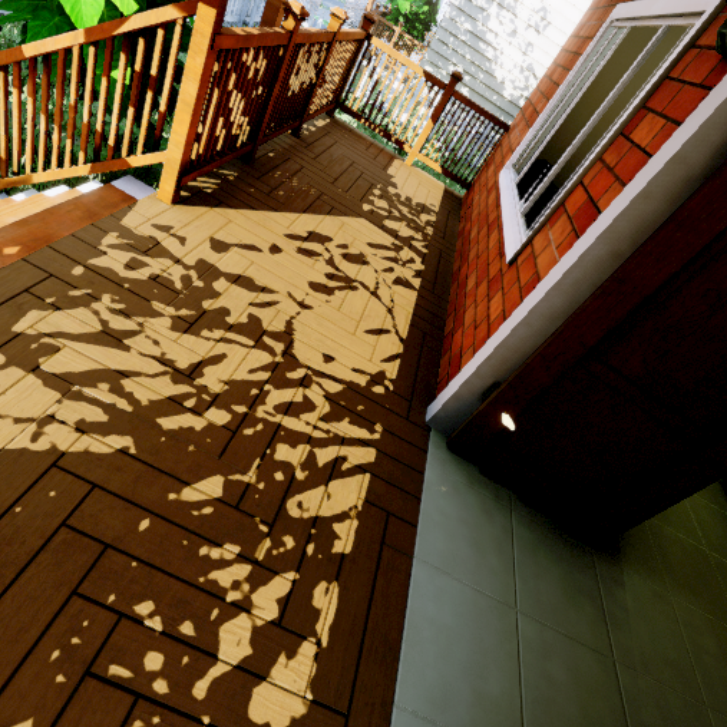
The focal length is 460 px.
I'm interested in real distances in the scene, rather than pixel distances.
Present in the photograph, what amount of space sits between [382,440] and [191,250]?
4.78ft

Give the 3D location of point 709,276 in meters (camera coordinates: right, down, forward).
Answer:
(1.23, -0.31, 1.62)

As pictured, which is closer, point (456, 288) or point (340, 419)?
point (340, 419)

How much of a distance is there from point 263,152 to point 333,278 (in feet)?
5.25

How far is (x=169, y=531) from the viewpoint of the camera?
1.49 m

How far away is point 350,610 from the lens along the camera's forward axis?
159cm

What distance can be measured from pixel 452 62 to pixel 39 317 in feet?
42.3

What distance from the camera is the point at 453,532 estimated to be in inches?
79.8

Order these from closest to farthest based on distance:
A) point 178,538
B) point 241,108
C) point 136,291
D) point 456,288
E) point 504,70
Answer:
1. point 178,538
2. point 136,291
3. point 241,108
4. point 456,288
5. point 504,70

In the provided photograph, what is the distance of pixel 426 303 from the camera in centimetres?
335

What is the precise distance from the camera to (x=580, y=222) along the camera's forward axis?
201 centimetres

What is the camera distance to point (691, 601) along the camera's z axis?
2470 mm

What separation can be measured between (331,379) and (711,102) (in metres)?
1.80

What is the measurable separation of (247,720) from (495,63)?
13.8m

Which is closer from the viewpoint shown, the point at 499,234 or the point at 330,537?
the point at 330,537

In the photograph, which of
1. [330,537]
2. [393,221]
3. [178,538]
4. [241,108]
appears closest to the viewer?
[178,538]

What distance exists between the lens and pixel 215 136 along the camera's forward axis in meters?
2.83

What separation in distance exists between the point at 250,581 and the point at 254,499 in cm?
29

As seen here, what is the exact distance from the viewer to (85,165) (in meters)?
2.66

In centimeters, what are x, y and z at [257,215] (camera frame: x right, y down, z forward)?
(-71, -100, 307)

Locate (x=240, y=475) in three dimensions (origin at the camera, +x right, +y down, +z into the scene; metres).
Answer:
(-0.46, 0.42, 1.73)

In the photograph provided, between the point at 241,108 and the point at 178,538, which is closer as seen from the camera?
the point at 178,538

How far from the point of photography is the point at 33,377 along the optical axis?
1.61m
